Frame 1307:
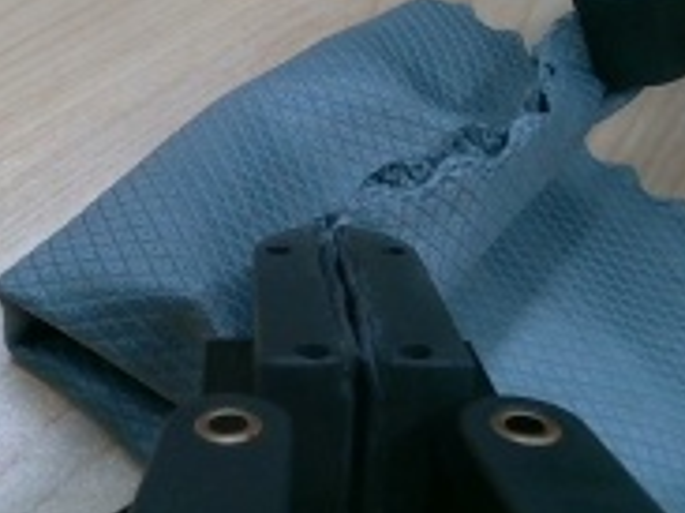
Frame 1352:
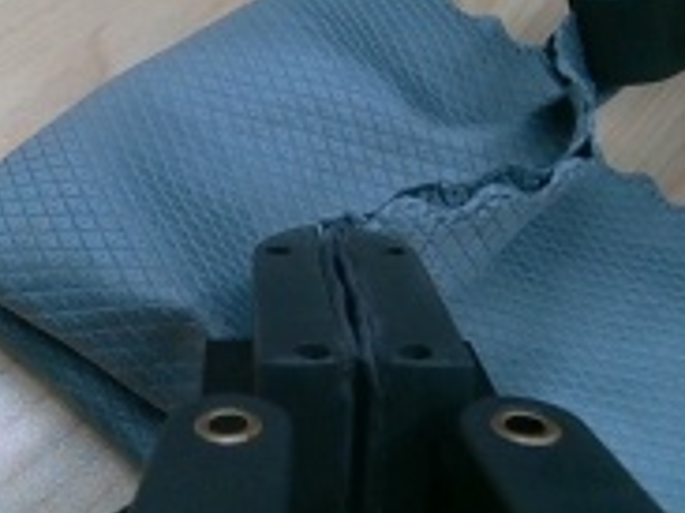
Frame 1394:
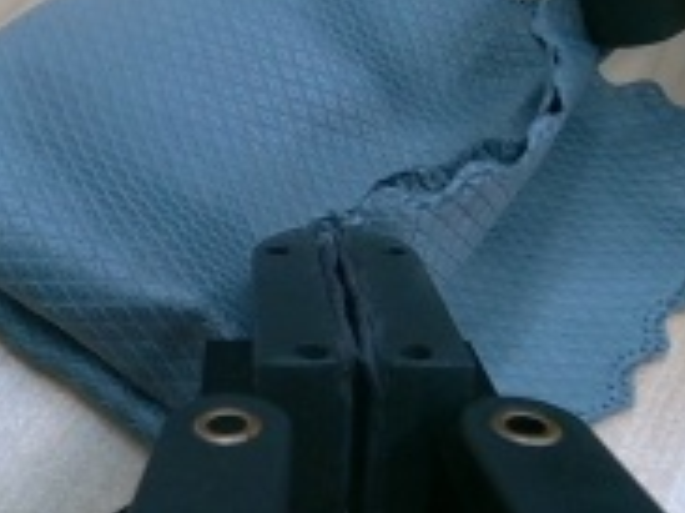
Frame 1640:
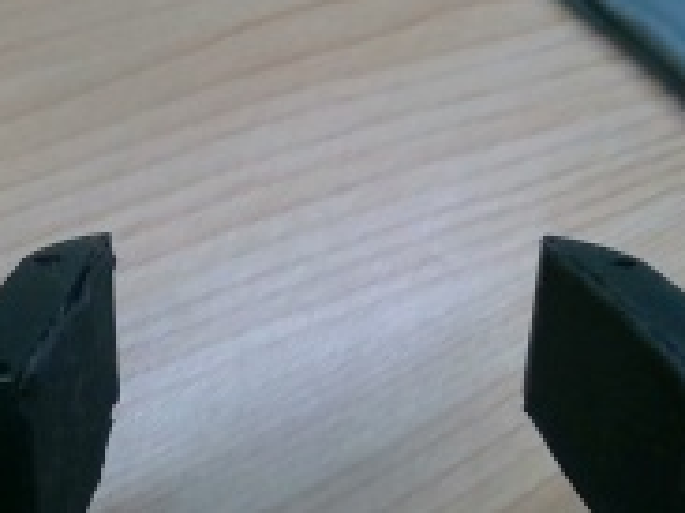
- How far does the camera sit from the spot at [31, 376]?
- ~7 centimetres
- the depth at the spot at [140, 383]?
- ~13 centimetres
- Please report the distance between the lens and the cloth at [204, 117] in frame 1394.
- ~13 centimetres
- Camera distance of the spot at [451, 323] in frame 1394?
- ~8 centimetres
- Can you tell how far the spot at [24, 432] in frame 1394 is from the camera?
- ~11 centimetres
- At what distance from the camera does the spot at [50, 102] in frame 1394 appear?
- ~12 centimetres
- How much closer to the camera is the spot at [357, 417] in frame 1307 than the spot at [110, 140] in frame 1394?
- 4 centimetres
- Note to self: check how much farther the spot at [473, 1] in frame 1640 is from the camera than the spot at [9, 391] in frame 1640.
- ~14 centimetres
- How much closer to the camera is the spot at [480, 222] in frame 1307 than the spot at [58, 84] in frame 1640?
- 4 centimetres
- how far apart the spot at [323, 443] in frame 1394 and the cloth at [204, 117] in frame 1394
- ~7 centimetres
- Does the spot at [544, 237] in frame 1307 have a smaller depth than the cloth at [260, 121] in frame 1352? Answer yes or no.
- No
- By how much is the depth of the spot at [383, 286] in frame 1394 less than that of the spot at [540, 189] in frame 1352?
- 4 centimetres
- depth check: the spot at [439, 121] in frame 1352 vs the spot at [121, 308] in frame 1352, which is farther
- The spot at [439, 121] in frame 1352
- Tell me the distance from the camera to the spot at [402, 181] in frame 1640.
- ~16 centimetres
